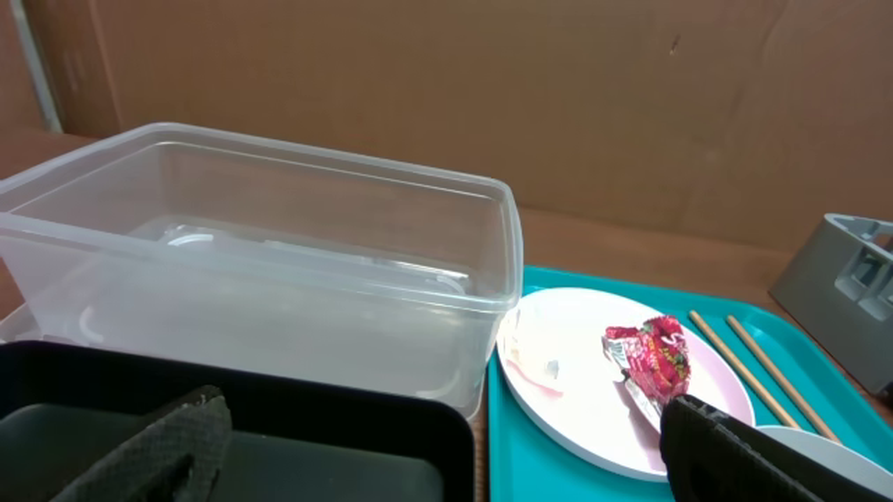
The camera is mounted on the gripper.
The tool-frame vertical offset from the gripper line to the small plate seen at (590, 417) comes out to 165mm down.
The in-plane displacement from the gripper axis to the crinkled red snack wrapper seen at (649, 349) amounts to 152mm right and 143mm down.
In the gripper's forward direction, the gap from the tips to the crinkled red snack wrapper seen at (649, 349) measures 204mm.
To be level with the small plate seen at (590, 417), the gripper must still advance 157mm.
